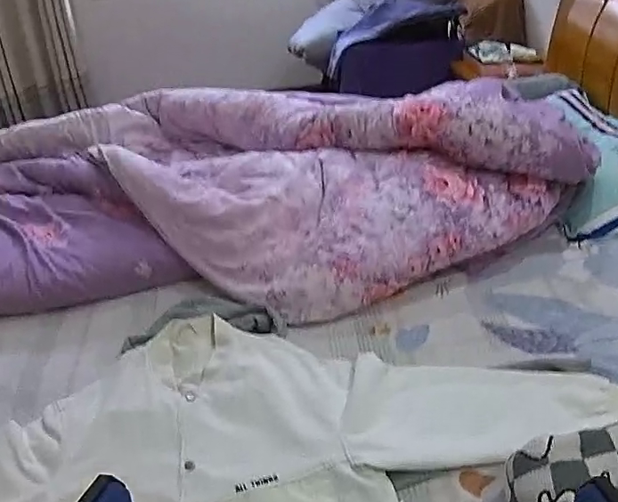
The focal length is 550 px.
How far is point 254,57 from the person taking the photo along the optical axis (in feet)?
10.644

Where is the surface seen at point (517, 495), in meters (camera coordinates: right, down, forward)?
(0.248, 0.286, 0.570)

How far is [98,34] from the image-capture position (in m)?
3.055

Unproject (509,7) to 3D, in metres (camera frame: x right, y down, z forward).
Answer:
(0.860, -1.118, 2.166)

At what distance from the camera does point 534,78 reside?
1.570 metres

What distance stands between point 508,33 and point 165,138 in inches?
62.71

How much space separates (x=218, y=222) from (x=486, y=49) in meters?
1.646

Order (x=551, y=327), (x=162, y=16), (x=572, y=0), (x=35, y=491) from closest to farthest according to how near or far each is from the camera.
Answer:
(x=35, y=491)
(x=551, y=327)
(x=572, y=0)
(x=162, y=16)

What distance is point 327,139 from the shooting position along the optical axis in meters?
1.210

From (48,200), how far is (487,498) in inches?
47.52

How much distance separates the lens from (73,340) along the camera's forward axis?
3.273 ft

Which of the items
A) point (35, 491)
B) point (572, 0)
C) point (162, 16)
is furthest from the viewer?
point (162, 16)

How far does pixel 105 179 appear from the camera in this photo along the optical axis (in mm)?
1261

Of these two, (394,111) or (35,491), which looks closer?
(35,491)

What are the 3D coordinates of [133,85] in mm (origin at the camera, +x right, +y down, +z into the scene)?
(-1109, -1065, 3243)

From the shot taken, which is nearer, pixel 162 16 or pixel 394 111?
pixel 394 111

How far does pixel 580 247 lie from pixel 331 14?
2033 millimetres

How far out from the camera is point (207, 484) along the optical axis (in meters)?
0.694

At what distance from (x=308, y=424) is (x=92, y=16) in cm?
312.6

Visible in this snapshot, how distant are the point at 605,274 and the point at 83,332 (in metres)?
1.039

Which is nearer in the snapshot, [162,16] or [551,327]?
[551,327]

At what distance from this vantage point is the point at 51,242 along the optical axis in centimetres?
115.8

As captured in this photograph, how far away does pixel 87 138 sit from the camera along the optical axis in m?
1.484
